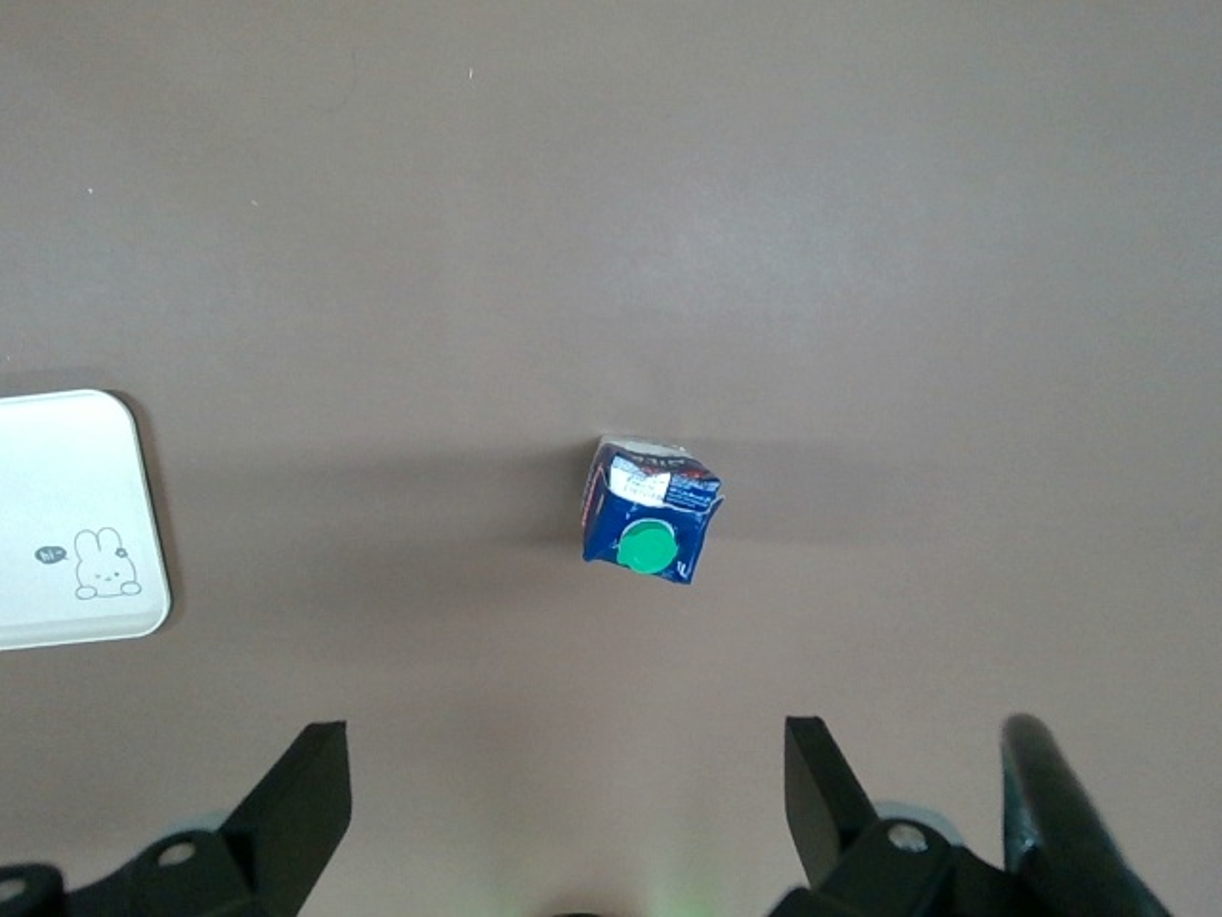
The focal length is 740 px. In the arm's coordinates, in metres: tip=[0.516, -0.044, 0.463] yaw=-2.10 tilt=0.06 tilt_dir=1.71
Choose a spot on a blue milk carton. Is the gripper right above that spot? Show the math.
Blue milk carton: pixel (652, 501)
Spot straight below the gripper: (612, 497)
Gap right in the image: about 0.023 m
Gap up in the image: about -0.002 m
Image right, in the arm's axes = (cos(yaw), sin(yaw)) = (cos(-2.10), sin(-2.10)) = (-0.505, -0.863)
Image up, in the arm's axes = (-sin(yaw), cos(yaw)) = (0.863, -0.505)
Move = gap right * image right + gap up * image up = 0.023 * (-0.505, -0.863) + (-0.002) * (0.863, -0.505) = (-0.013, -0.019) m
New position = tip + move = (0.516, -0.044) + (-0.013, -0.019) = (0.503, -0.063) m
Length of the move = sqrt((-0.013)^2 + (-0.019)^2) = 0.023 m
Lined up (within 0.02 m)? 0.023 >= 0.02, so no
